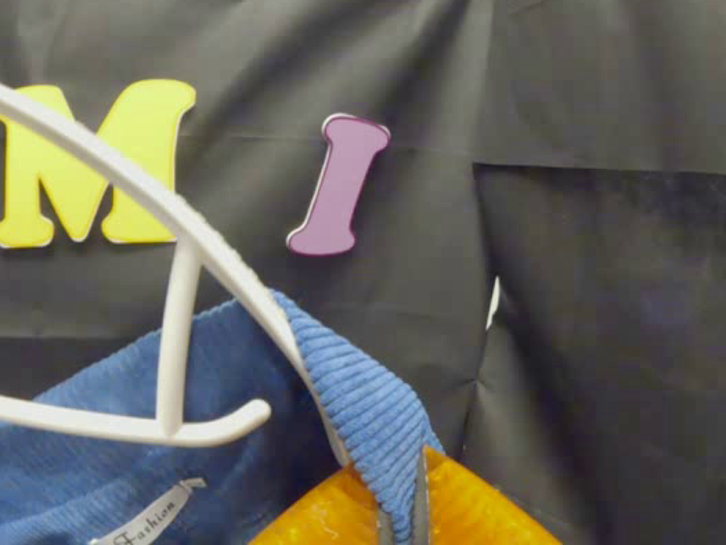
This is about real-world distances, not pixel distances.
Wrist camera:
<question>Please compute the straight-line distance between the spot at pixel (434,267) and the spot at pixel (367,217).</question>
<answer>approximately 14.4 cm</answer>
<question>From the camera's point of view, which is nearer: the spot at pixel (711,318) or the spot at pixel (367,217)?</question>
<answer>the spot at pixel (711,318)</answer>
<question>What's the depth of the spot at pixel (418,35) in this frame?</question>
<answer>approximately 64.3 cm</answer>
<question>Say which is more distant from the camera: the spot at pixel (660,310) or the spot at pixel (434,267).</question>
<answer>the spot at pixel (434,267)</answer>
<question>Which of the spot at pixel (715,97) and the spot at pixel (434,336) is the camera farther from?</question>
<answer>the spot at pixel (434,336)</answer>
